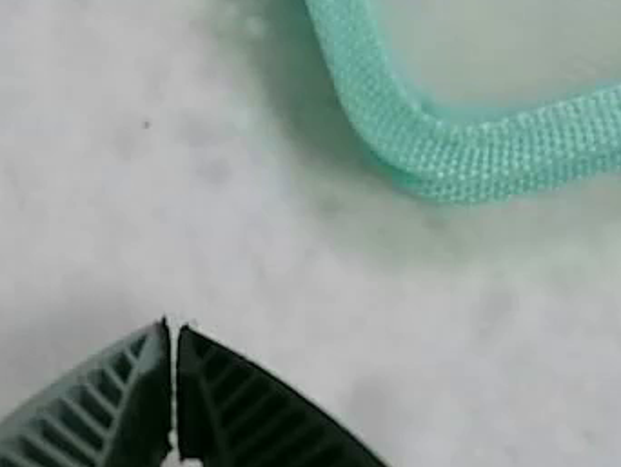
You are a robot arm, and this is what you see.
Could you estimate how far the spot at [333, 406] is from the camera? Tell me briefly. The estimated depth of the spot at [333, 406] from the camera is 142 mm.
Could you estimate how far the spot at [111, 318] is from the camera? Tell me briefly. The estimated depth of the spot at [111, 318] from the camera is 145 mm.
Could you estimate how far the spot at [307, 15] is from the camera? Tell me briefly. The estimated depth of the spot at [307, 15] from the camera is 150 mm.
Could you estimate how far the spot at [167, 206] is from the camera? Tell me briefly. The estimated depth of the spot at [167, 206] from the camera is 147 mm.
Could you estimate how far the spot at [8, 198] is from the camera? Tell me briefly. The estimated depth of the spot at [8, 198] from the camera is 149 mm.
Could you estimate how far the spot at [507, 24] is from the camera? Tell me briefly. The estimated depth of the spot at [507, 24] from the camera is 149 mm.
